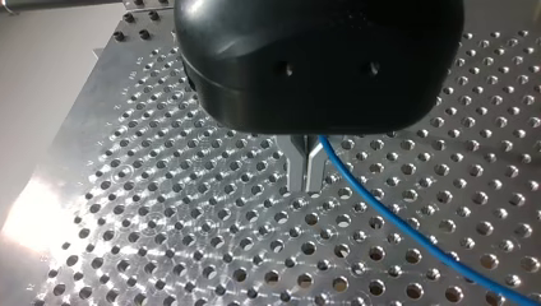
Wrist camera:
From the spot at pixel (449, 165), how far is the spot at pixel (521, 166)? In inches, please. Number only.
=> 1.6
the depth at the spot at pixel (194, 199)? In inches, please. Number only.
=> 10.8
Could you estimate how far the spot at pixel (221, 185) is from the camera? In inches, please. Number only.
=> 10.9
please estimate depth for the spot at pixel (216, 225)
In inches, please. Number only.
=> 10.2
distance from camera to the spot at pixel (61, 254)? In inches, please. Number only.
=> 10.6
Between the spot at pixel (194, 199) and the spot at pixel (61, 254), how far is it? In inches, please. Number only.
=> 3.9
